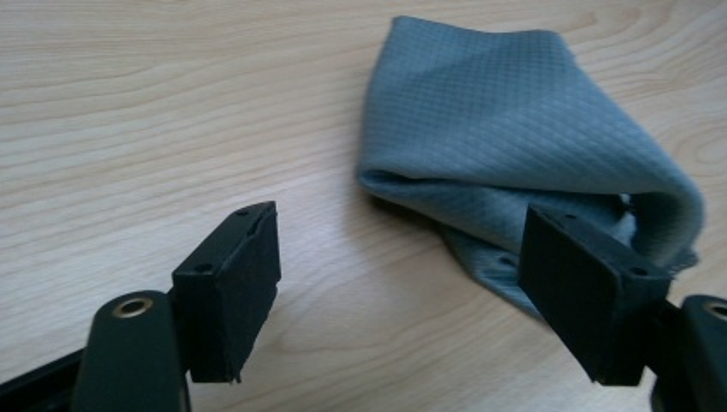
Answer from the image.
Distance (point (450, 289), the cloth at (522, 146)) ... 0.05 m.
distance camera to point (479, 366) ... 0.11 m.
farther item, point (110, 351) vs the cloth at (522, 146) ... The cloth at (522, 146).
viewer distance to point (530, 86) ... 0.12 m.
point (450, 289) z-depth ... 0.12 m.
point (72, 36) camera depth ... 0.16 m.
